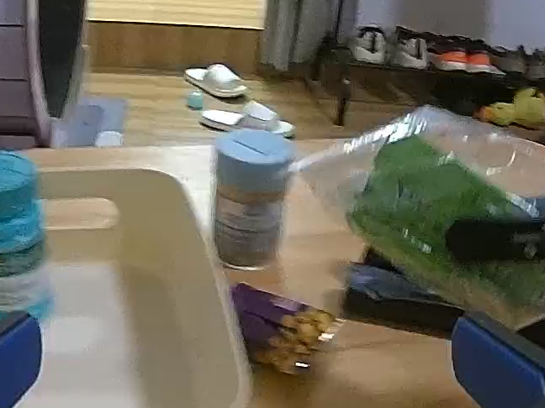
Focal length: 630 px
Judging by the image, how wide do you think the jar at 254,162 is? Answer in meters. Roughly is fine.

0.04 metres

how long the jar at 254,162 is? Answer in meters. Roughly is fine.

0.09 metres

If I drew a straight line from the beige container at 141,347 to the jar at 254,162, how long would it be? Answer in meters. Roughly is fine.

0.13 metres

